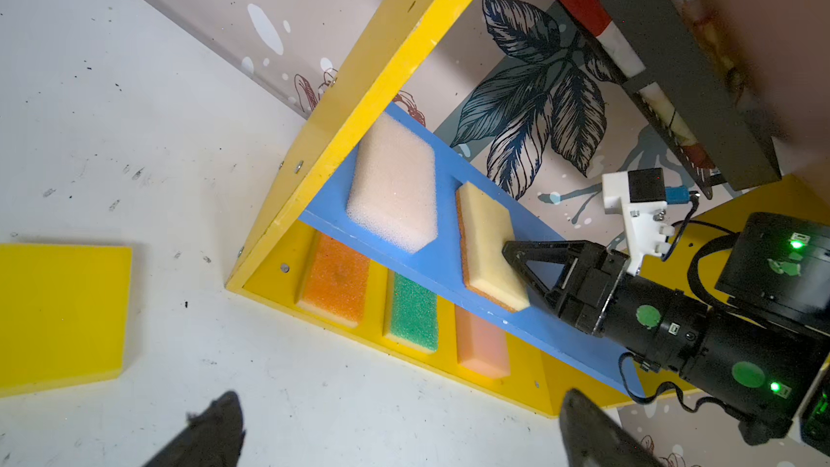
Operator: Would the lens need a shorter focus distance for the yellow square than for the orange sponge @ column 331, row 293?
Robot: yes
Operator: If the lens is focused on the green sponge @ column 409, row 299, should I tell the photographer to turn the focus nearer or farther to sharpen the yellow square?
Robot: nearer
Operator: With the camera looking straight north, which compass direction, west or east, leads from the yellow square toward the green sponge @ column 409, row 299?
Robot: east
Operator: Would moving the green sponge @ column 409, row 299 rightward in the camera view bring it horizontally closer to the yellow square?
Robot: no
